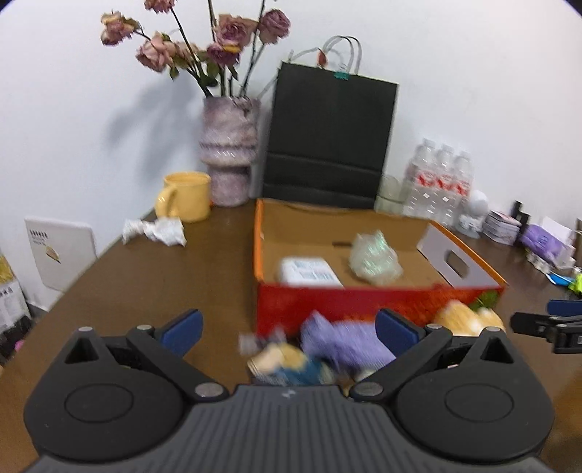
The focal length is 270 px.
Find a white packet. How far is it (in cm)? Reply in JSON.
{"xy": [309, 271], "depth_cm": 30.9}
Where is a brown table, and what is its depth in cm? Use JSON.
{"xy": [163, 277], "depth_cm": 33.4}
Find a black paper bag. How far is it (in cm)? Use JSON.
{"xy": [327, 142], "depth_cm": 53.3}
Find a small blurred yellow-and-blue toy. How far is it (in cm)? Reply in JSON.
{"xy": [287, 362], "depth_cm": 21.5}
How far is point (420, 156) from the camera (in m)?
0.62
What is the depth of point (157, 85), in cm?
56.4
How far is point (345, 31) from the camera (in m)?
0.50
